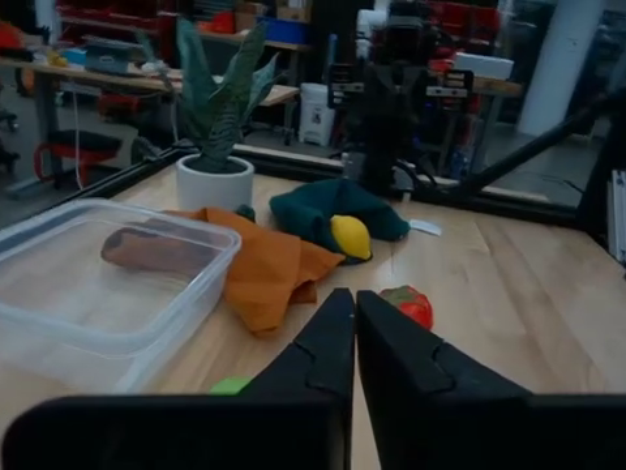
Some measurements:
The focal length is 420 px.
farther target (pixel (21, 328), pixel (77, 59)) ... Pixel (77, 59).
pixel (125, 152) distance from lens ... 11.7 feet.
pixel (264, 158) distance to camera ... 2.7 feet.
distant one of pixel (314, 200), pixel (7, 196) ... Pixel (7, 196).
